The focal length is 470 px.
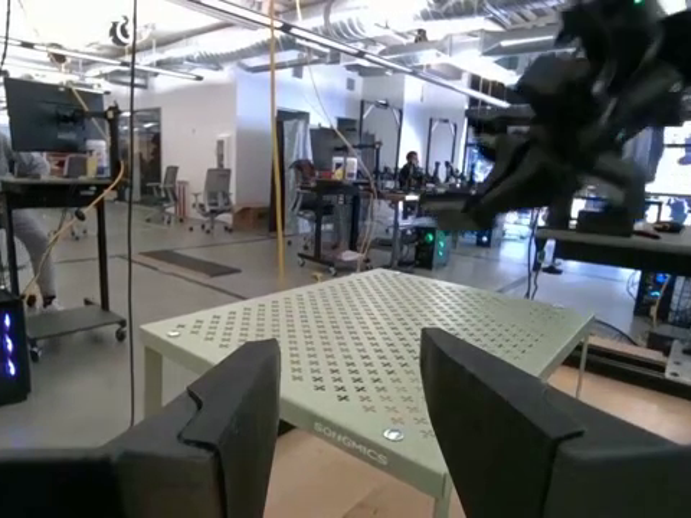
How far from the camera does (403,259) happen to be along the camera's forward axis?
461.8cm

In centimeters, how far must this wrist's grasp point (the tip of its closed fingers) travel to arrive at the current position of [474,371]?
3.5

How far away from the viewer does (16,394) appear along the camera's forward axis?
1.902 m

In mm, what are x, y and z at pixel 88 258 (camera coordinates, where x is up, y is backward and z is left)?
(6, -3825, 2217)

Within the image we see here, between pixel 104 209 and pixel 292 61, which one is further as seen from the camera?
pixel 292 61

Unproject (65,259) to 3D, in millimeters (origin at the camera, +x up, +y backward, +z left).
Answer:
(-6, -3775, 2397)

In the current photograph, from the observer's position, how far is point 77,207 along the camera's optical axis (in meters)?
2.284

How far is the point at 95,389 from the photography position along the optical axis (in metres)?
2.066

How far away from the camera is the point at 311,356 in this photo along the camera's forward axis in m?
0.284

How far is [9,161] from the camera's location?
2099mm

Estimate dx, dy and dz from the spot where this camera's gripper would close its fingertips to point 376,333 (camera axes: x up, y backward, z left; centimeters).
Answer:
(-3.3, -22.7, -2.1)

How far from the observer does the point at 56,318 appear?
241.1 cm

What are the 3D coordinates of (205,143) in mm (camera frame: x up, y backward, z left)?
(1366, -5383, 1661)

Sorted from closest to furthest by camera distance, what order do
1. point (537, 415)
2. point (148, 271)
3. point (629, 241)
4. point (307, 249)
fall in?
point (537, 415)
point (629, 241)
point (148, 271)
point (307, 249)

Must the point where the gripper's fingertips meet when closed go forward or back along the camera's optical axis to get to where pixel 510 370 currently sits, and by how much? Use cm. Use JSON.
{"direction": "back", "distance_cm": 2.7}

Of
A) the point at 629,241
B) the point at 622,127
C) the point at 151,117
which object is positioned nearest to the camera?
the point at 622,127

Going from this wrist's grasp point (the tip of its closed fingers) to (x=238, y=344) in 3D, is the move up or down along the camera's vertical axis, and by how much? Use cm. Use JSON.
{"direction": "down", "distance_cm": 3.4}

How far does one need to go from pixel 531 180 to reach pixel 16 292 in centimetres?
228.2

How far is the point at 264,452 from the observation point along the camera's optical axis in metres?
0.084

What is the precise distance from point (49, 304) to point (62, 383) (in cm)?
78.1

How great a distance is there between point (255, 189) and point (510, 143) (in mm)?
5358

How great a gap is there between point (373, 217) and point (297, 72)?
1.853 metres

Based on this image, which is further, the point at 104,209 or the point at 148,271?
the point at 148,271

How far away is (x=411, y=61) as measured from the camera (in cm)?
482.4

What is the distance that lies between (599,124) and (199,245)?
4898 mm

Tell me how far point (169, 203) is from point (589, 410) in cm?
591.6

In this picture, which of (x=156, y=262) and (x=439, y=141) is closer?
(x=156, y=262)
